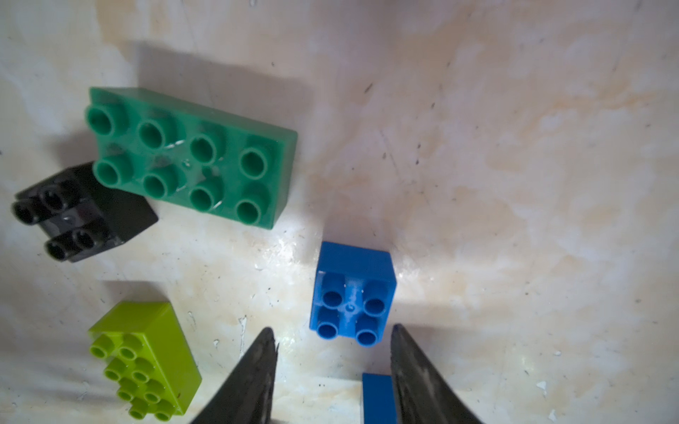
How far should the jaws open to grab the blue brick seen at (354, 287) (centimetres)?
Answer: It measures about 3.0 centimetres.
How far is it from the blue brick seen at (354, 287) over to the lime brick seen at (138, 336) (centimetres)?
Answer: About 11.1 centimetres apart.
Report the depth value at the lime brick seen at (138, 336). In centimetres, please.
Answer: Looks like 11.7 centimetres.
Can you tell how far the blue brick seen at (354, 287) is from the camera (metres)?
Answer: 0.093 metres.
